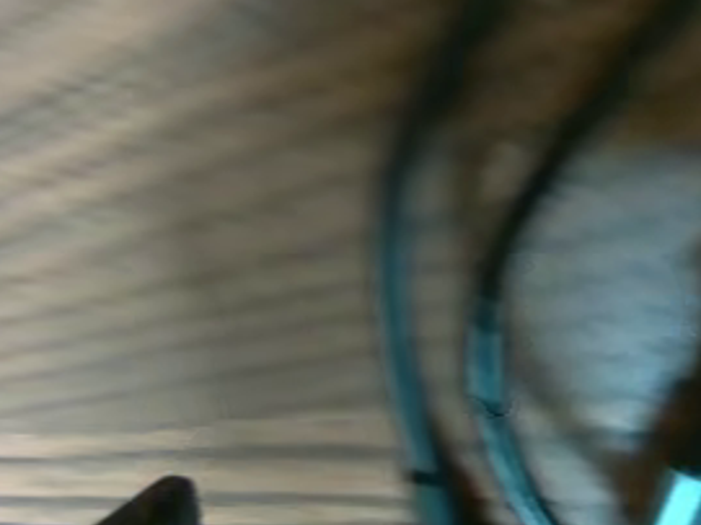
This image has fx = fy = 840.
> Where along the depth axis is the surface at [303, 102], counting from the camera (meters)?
Approx. 0.103 m
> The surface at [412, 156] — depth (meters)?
Approx. 0.101 m
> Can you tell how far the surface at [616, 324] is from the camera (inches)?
Approx. 4.1 in
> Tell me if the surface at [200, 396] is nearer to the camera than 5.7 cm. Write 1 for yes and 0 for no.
0
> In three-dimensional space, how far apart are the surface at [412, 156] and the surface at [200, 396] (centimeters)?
Approx. 5.4 cm
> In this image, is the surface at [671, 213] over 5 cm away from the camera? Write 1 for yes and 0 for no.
1
